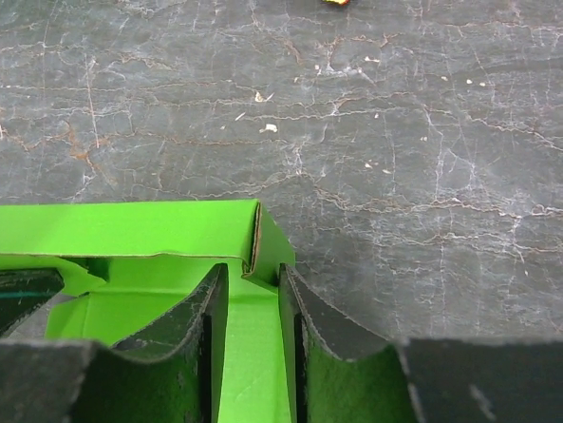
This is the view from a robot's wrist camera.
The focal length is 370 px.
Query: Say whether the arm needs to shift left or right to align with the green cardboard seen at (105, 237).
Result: Left.
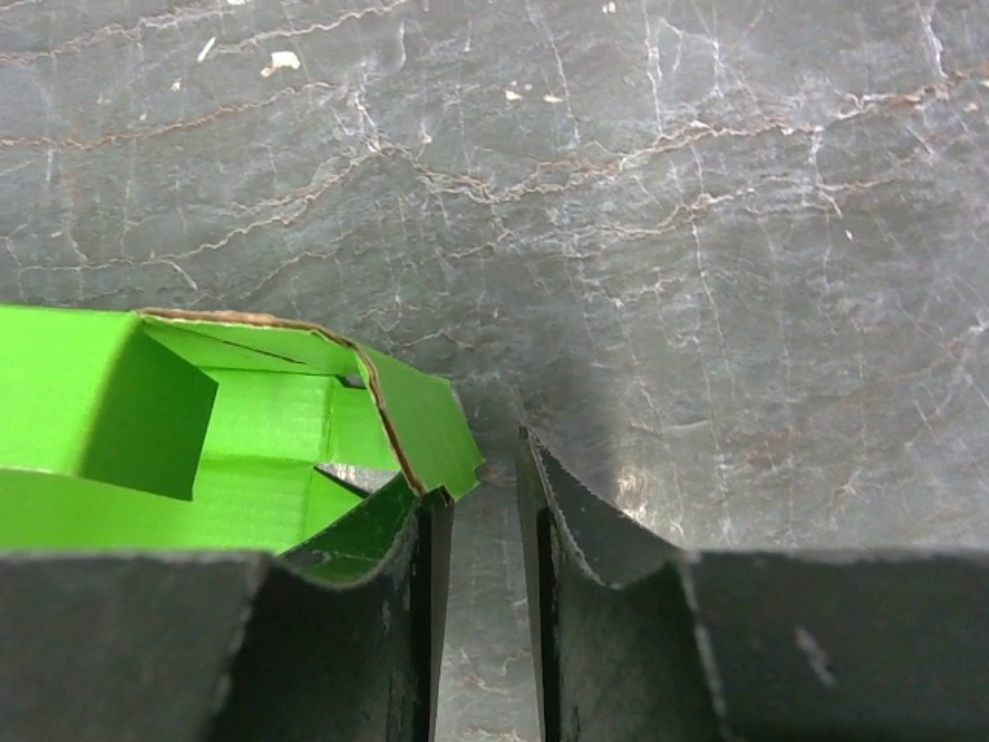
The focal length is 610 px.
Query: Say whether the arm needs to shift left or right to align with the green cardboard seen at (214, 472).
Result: Left.
